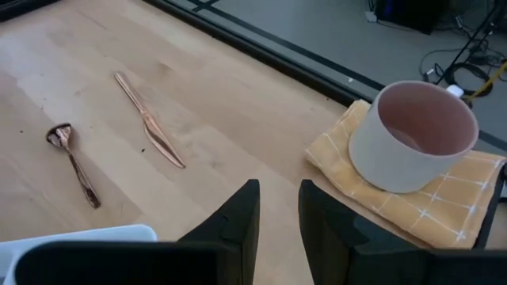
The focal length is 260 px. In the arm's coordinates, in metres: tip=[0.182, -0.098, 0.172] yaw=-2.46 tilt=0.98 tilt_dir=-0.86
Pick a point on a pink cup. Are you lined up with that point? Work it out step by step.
Pink cup: at (412, 134)
Going straight down, the gripper lands at: (274, 267)
Offset right in the image ≈ 0.172 m
Offset up in the image ≈ 0.140 m
Image right, in the arm's axes = (cos(yaw), sin(yaw)) = (cos(-2.46), sin(-2.46)) = (-0.777, -0.630)
Image up, in the arm's axes = (-sin(yaw), cos(yaw)) = (0.630, -0.777)
Move = offset right × image right + offset up × image up = 0.172 × (-0.777, -0.630) + 0.140 × (0.630, -0.777) = (-0.045, -0.217) m
Target = tip + move = (0.182, -0.098) + (-0.045, -0.217) = (0.137, -0.315) m
Length of the move = √((-0.045)² + (-0.217)²) = 0.222 m
Lined up (within 0.02 m)? 0.222 ≥ 0.02, so no
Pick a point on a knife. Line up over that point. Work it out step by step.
Knife: at (148, 119)
Going straight down, the gripper lands at: (274, 267)
Offset right in the image ≈ -0.177 m
Offset up in the image ≈ 0.199 m
Image right, in the arm's axes = (cos(yaw), sin(yaw)) = (cos(-2.46), sin(-2.46)) = (-0.777, -0.630)
Image up, in the arm's axes = (-sin(yaw), cos(yaw)) = (0.630, -0.777)
Move = offset right × image right + offset up × image up = -0.177 × (-0.777, -0.630) + 0.199 × (0.630, -0.777) = (0.263, -0.043) m
Target = tip + move = (0.182, -0.098) + (0.263, -0.043) = (0.445, -0.141) m
Length of the move = √(0.263² + (-0.043)²) = 0.266 m
Lined up to begin with (within 0.02 m)? 0.266 ≥ 0.02, so no
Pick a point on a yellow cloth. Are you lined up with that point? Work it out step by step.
Yellow cloth: at (459, 207)
Going straight down, the gripper lands at: (274, 267)
Offset right in the image ≈ 0.191 m
Offset up in the image ≈ 0.050 m
Image right, in the arm's axes = (cos(yaw), sin(yaw)) = (cos(-2.46), sin(-2.46)) = (-0.777, -0.630)
Image up, in the arm's axes = (-sin(yaw), cos(yaw)) = (0.630, -0.777)
Move = offset right × image right + offset up × image up = 0.191 × (-0.777, -0.630) + 0.050 × (0.630, -0.777) = (-0.117, -0.159) m
Target = tip + move = (0.182, -0.098) + (-0.117, -0.159) = (0.065, -0.257) m
Length of the move = √((-0.117)² + (-0.159)²) = 0.197 m
Lined up (within 0.02 m)? 0.197 ≥ 0.02, so no
